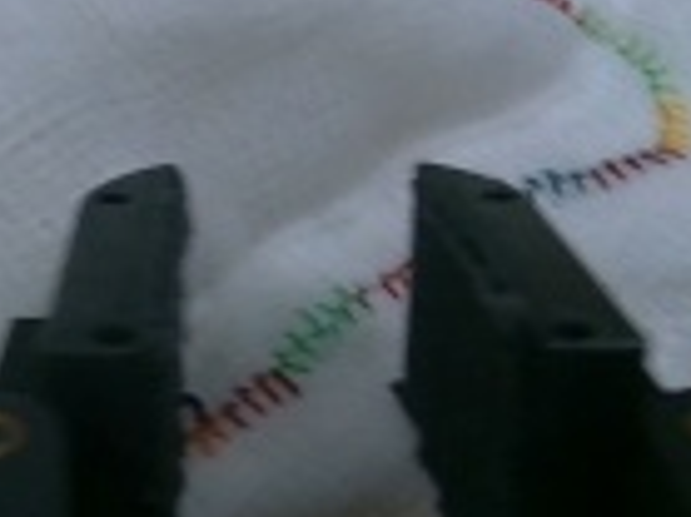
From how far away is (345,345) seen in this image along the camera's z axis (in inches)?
4.13

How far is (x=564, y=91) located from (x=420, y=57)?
0.071 feet

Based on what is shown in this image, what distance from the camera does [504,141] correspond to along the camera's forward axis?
0.431ft

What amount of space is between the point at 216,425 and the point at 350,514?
1.4 centimetres

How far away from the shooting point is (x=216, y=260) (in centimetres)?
10.5

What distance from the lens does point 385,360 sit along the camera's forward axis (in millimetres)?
105

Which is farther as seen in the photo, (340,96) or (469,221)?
(340,96)

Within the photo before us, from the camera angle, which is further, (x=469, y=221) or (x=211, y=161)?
(x=211, y=161)

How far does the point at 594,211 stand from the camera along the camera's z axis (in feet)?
0.41

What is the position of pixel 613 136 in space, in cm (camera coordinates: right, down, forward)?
(3.1, -1.5, 13.3)

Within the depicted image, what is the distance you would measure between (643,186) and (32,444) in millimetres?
84

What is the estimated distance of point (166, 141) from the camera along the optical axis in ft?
0.35

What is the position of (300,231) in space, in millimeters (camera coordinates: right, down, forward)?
(-5, -3, 114)

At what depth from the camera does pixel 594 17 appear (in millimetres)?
145

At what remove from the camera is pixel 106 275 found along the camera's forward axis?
0.259ft

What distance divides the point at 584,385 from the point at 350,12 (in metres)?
0.06

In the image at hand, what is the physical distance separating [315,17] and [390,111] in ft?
0.04

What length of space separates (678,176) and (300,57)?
46 mm

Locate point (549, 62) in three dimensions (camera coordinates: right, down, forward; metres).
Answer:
(0.025, -0.024, 0.137)

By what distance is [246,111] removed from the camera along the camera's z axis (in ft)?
0.37
